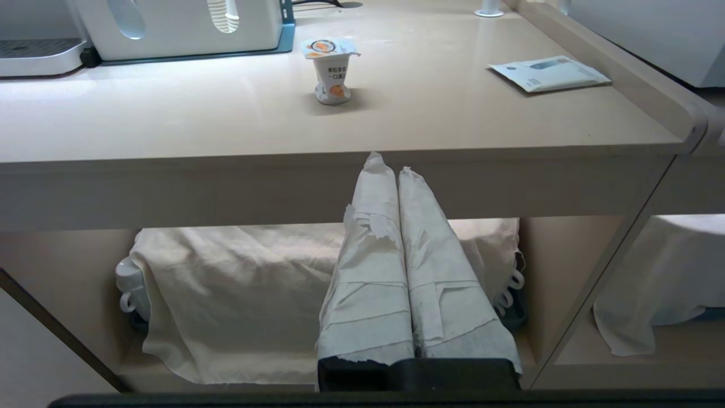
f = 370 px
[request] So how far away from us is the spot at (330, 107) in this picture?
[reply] Approximately 42.8 centimeters
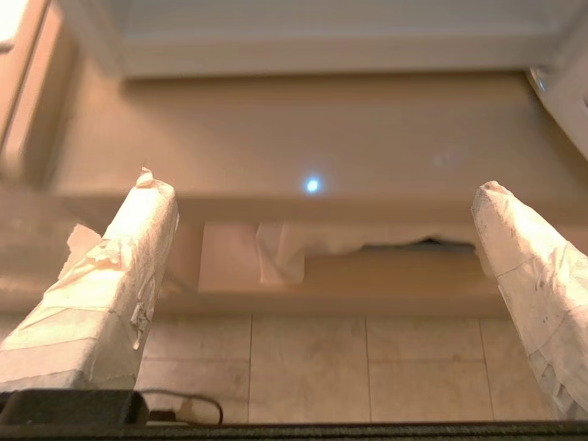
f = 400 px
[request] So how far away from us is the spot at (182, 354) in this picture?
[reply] Approximately 111.1 centimeters
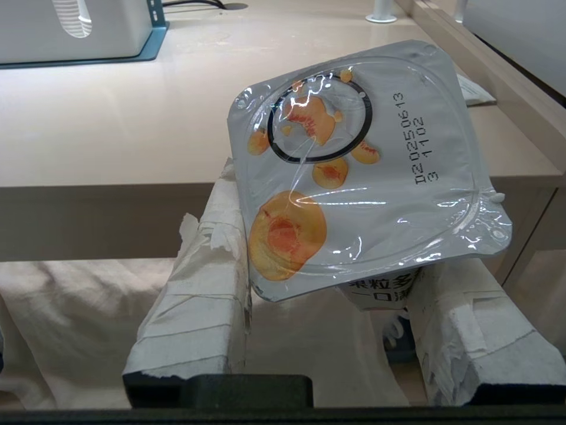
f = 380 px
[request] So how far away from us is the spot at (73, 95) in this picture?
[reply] Approximately 46.2 centimeters
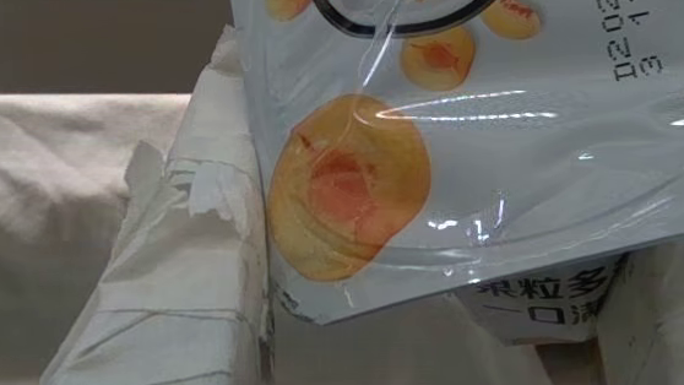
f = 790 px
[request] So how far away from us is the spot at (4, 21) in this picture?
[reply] Approximately 43.7 centimeters
